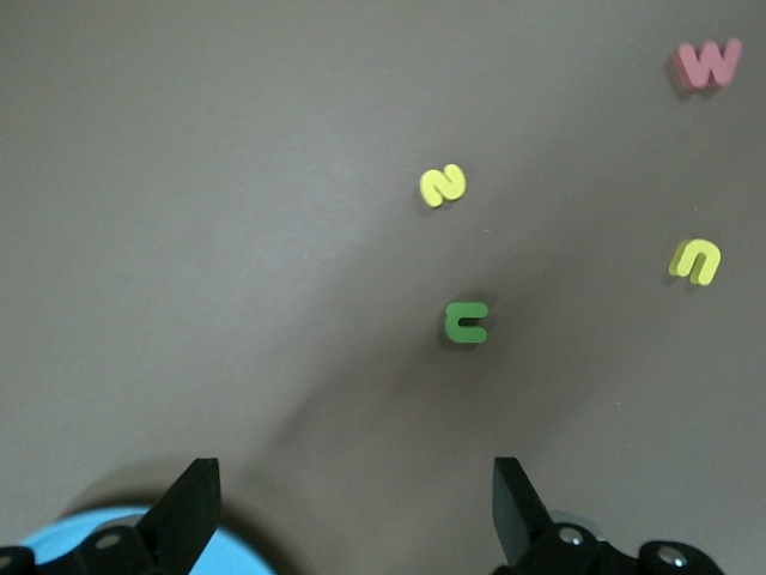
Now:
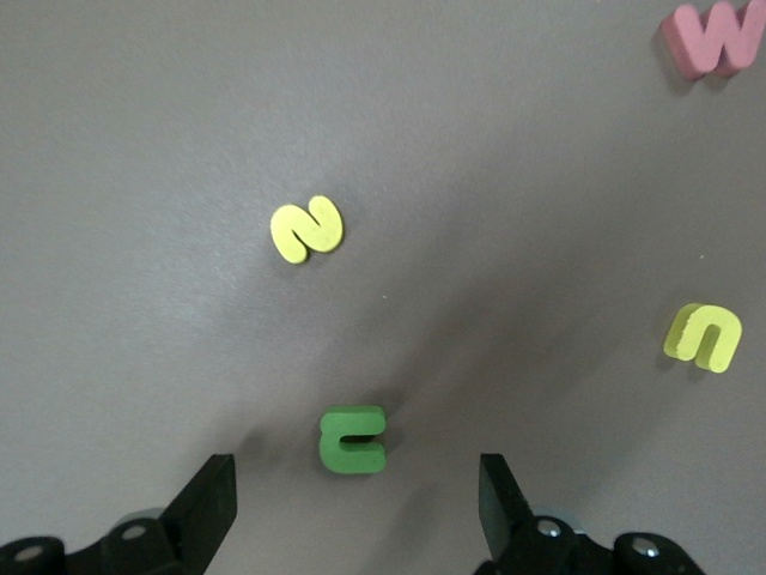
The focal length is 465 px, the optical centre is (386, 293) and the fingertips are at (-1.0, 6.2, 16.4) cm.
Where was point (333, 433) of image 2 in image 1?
[454, 315]
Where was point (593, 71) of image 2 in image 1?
[625, 86]
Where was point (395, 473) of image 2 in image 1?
[492, 344]
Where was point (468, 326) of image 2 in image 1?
[540, 251]
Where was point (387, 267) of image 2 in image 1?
[490, 211]
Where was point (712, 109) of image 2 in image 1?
[704, 111]
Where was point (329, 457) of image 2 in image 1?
[451, 331]
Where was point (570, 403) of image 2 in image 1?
[606, 304]
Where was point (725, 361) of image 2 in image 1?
[709, 277]
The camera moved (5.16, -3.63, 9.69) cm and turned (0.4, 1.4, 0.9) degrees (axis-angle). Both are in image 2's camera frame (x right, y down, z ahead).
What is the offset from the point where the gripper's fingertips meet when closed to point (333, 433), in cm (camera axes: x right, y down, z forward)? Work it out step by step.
In image 1: (454, 315)
Lens distortion: small
Corrected for the turn = (454, 315) rotated by (-0.4, -1.4, -0.9) degrees = (443, 317)
Parallax in y = 317 - 433 = -116 px
Pixels from centre = 317 - 293 = 24 px
Depth = (focal length · move down - pixels from centre · move ahead) / parallax = (465 · (-3.63) - 24 · 9.69) / (-116) = (-1687.95 - 232.56) / (-116) = -1920.51 / (-116) = 16.6 cm
Right of the camera = (x - centre x) · depth / focal length = (333 - 386) · 16.6 / 465 = -1.9 cm
Down from the camera = (y - centre y) · depth / focal length = (433 - 293) · 16.6 / 465 = 5.0 cm
Offset = (right, down, depth) - fingertips = (-1.9, 5.0, 16.6) - (-1.0, 6.2, 16.4) = (-0.9, -1.2, 0.2) cm
If I closed now, would that point be between the fingertips? maybe
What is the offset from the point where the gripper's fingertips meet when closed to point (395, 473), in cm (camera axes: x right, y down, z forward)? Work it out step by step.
In image 1: (492, 344)
Lens distortion: small
Corrected for the turn = (492, 344) rotated by (-0.4, -1.4, -0.9) degrees = (481, 345)
Parallax in y = 345 - 473 = -128 px
Pixels from centre = 345 - 293 = 52 px
Depth = (focal length · move down - pixels from centre · move ahead) / parallax = (465 · (-3.63) - 52 · 9.69) / (-128) = (-1687.95 - 503.88) / (-128) = -2191.83 / (-128) = 17.1 cm
Right of the camera = (x - centre x) · depth / focal length = (395 - 386) · 17.1 / 465 = 0.3 cm
Down from the camera = (y - centre y) · depth / focal length = (473 - 293) · 17.1 / 465 = 6.6 cm
Offset = (right, down, depth) - fingertips = (0.3, 6.6, 17.1) - (-1.0, 6.2, 16.4) = (1.3, 0.4, 0.7) cm
If I closed now, would that point be between the fingertips? maybe
